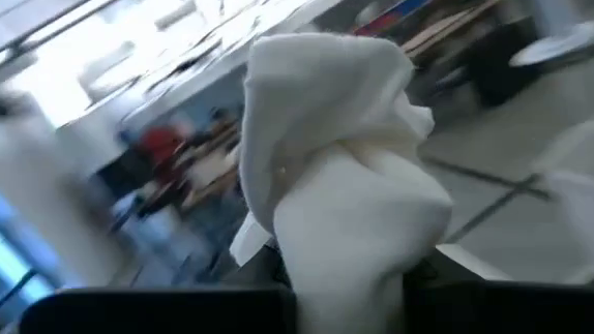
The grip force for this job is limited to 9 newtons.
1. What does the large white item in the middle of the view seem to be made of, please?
It seems to be made of soft fabric.
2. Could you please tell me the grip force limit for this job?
The grip force limit for this job is 9 newtons.
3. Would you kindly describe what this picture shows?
A bunched-up piece of white cloth is held up close to the camera above a dark gripper, with a tilted, blurry indoor room behind it.
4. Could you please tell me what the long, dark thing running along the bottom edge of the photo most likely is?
Part of the gripper
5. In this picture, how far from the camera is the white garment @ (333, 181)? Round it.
7 centimeters
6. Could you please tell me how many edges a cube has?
A cube has 12 edges.
